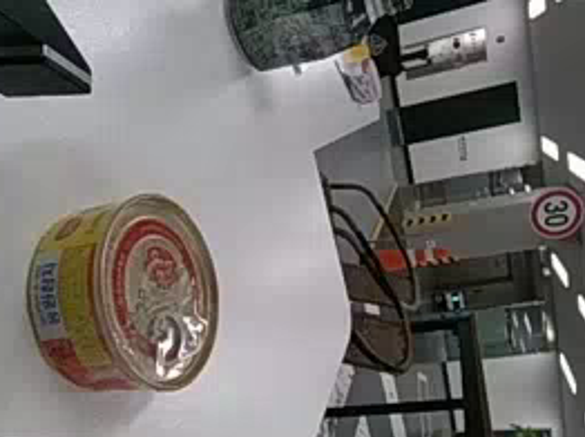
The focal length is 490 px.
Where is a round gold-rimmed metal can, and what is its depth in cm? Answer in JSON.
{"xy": [121, 277], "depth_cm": 16.5}
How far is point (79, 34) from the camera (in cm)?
20.1
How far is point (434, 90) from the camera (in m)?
8.00
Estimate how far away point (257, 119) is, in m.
0.39
